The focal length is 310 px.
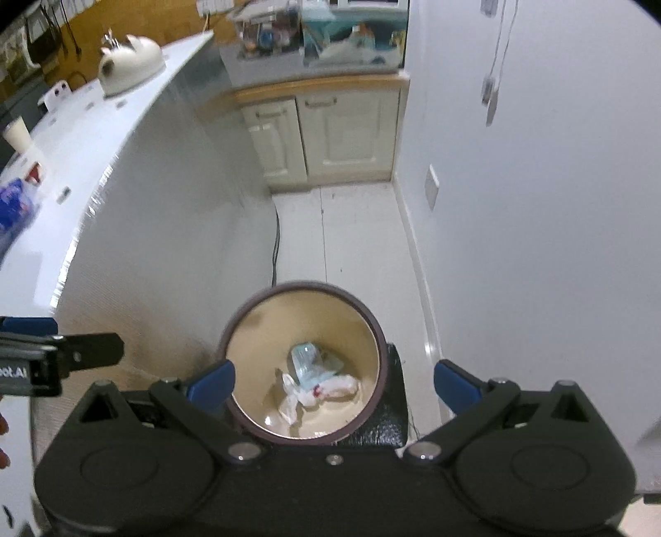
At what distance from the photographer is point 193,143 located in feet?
1.703

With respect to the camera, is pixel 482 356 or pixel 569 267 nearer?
pixel 569 267

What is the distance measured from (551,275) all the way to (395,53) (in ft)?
2.793

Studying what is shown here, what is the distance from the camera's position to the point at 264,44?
0.836 metres

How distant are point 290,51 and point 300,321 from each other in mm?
986

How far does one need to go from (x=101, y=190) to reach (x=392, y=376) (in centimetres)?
66.2

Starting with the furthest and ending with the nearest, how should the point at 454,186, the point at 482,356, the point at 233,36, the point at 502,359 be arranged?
the point at 233,36 > the point at 454,186 > the point at 482,356 > the point at 502,359

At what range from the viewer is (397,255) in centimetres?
108.7

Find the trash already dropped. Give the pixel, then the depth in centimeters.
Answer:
(316,378), 61.2 centimeters

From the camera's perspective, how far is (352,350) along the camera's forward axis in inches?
23.60

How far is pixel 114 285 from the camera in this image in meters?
0.302

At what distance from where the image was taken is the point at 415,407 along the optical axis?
0.852 meters

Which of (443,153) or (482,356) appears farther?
(443,153)

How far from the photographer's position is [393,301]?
100.9 centimetres

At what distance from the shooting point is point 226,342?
0.434 metres

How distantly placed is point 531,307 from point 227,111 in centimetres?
83.2

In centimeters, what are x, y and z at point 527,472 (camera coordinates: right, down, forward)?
(3.6, 3.5, 4.2)

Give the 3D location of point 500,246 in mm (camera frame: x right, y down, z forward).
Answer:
(284, -69, 479)
